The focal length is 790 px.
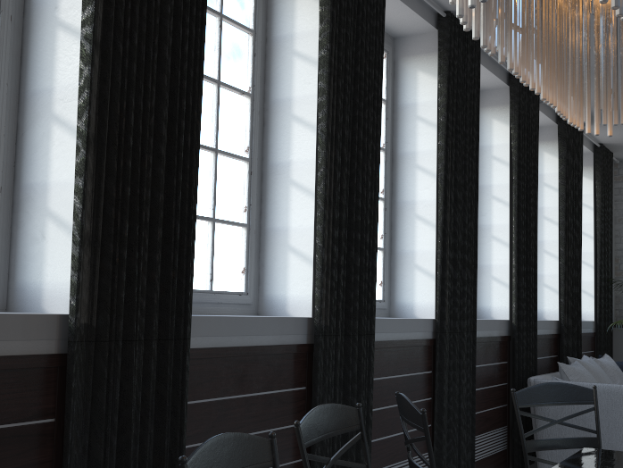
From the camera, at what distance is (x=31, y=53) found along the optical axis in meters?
2.94

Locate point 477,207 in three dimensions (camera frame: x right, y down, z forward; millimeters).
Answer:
(1212, -192, 5773)

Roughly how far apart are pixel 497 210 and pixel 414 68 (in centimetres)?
175

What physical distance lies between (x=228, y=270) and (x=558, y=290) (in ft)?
16.0

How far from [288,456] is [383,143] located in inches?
97.8

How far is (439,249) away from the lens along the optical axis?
5.25 metres

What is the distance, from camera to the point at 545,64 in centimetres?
162

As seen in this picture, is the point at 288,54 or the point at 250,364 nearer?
the point at 250,364

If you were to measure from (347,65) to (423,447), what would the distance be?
97.7 inches

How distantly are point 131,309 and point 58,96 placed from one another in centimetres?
80

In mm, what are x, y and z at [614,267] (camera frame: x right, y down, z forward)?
(3931, 434, 10198)

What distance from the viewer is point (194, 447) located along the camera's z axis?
3.20 meters

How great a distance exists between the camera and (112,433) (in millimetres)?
2728

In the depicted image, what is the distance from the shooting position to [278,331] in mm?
3726

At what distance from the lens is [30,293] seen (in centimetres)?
282

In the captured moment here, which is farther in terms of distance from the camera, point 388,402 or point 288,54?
point 388,402

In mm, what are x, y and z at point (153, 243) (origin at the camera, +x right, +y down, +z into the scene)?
(-586, 35, 2934)

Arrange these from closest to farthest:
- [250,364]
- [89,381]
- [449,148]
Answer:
1. [89,381]
2. [250,364]
3. [449,148]

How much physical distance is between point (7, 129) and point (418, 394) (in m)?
3.10

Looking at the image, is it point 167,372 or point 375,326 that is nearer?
point 167,372

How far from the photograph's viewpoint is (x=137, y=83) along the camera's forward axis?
2.90m

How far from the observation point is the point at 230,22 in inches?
160

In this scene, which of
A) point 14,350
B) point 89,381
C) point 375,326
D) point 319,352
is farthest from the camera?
point 375,326
